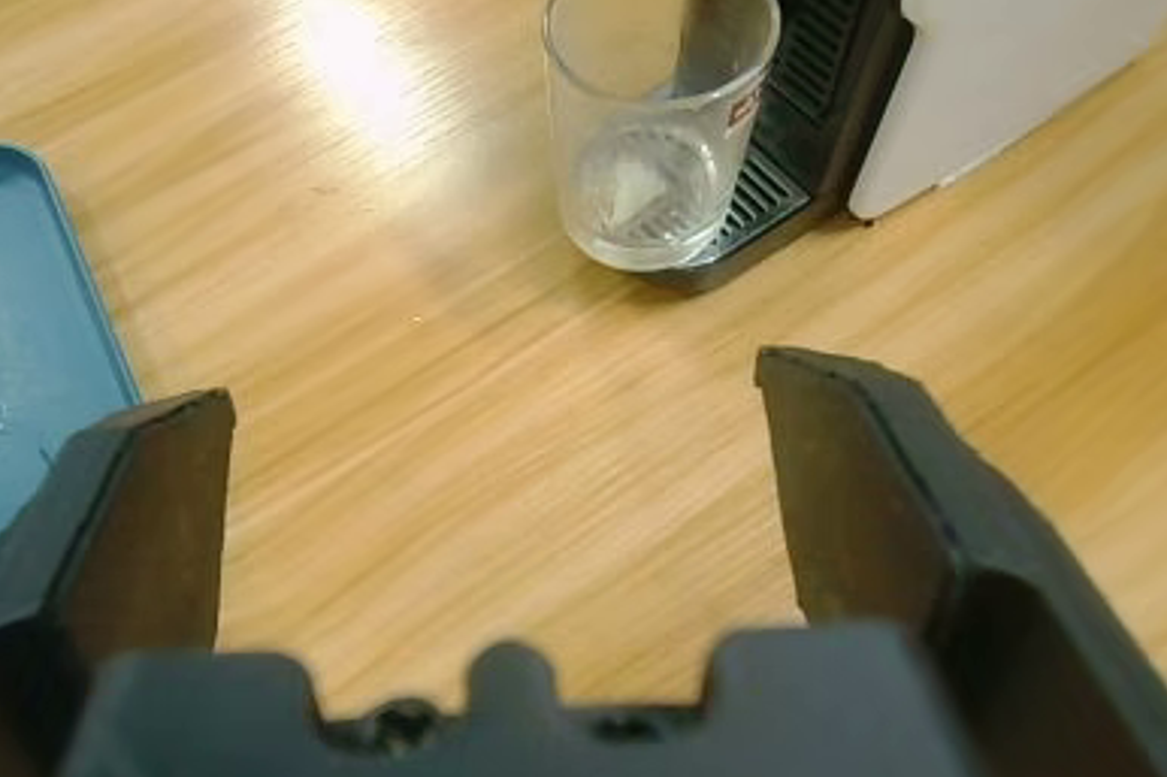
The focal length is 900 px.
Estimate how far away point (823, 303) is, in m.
0.356
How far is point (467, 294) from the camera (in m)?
0.369
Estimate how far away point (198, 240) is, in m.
0.390
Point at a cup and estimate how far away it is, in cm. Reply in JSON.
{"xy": [663, 28], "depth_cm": 31.6}
